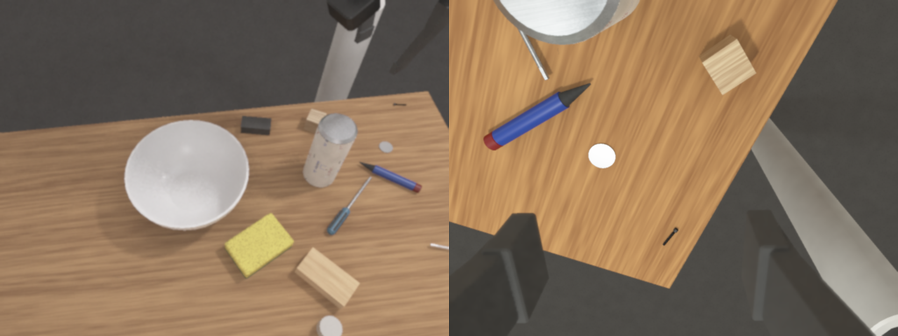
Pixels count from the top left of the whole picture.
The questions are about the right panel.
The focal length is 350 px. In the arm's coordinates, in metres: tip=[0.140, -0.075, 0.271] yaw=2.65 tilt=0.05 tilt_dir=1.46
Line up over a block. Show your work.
Block: pixel (728, 64)
Where the gripper would land: (657, 84)
Offset right in the image: about 0.051 m
Offset up in the image: about 0.021 m
Image right, in the arm's axes = (cos(yaw), sin(yaw)) = (cos(2.65), sin(2.65)) = (-0.882, 0.472)
Image up, in the arm's axes = (-sin(yaw), cos(yaw)) = (-0.472, -0.882)
Move = offset right * image right + offset up * image up = 0.051 * (-0.882, 0.472) + 0.021 * (-0.472, -0.882) = (-0.055, 0.006) m
Target = tip + move = (0.140, -0.075) + (-0.055, 0.006) = (0.085, -0.069) m
Length of the move = sqrt((-0.055)^2 + 0.006^2) = 0.055 m
Lined up already (within 0.02 m)? 0.055 >= 0.02, so no
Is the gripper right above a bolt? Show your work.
Bolt: pixel (671, 236)
Where the gripper would land: (657, 84)
Offset right in the image: about 0.008 m
Offset up in the image: about -0.150 m
Image right, in the arm's axes = (cos(yaw), sin(yaw)) = (cos(2.65), sin(2.65)) = (-0.882, 0.472)
Image up, in the arm's axes = (-sin(yaw), cos(yaw)) = (-0.472, -0.882)
Move = offset right * image right + offset up * image up = 0.008 * (-0.882, 0.472) + (-0.150) * (-0.472, -0.882) = (0.064, 0.136) m
Target = tip + move = (0.140, -0.075) + (0.064, 0.136) = (0.204, 0.061) m
Length of the move = sqrt(0.064^2 + 0.136^2) = 0.150 m
Lined up (within 0.02 m)? 0.150 >= 0.02, so no
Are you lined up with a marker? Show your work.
Marker: pixel (533, 117)
Where the gripper would land: (657, 84)
Offset right in the image: about -0.099 m
Offset up in the image: about -0.020 m
Image right, in the arm's axes = (cos(yaw), sin(yaw)) = (cos(2.65), sin(2.65)) = (-0.882, 0.472)
Image up, in the arm's axes = (-sin(yaw), cos(yaw)) = (-0.472, -0.882)
Move = offset right * image right + offset up * image up = -0.099 * (-0.882, 0.472) + (-0.020) * (-0.472, -0.882) = (0.097, -0.029) m
Target = tip + move = (0.140, -0.075) + (0.097, -0.029) = (0.237, -0.104) m
Length of the move = sqrt(0.097^2 + (-0.029)^2) = 0.101 m
Lined up (within 0.02 m)? 0.101 >= 0.02, so no
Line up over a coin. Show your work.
Coin: pixel (601, 155)
Where the gripper would land: (657, 84)
Offset right in the image: about -0.051 m
Offset up in the image: about -0.060 m
Image right, in the arm's axes = (cos(yaw), sin(yaw)) = (cos(2.65), sin(2.65)) = (-0.882, 0.472)
Image up, in the arm's axes = (-sin(yaw), cos(yaw)) = (-0.472, -0.882)
Move = offset right * image right + offset up * image up = -0.051 * (-0.882, 0.472) + (-0.060) * (-0.472, -0.882) = (0.073, 0.029) m
Target = tip + move = (0.140, -0.075) + (0.073, 0.029) = (0.213, -0.046) m
Length of the move = sqrt(0.073^2 + 0.029^2) = 0.079 m
Lined up already (within 0.02 m)? 0.079 >= 0.02, so no
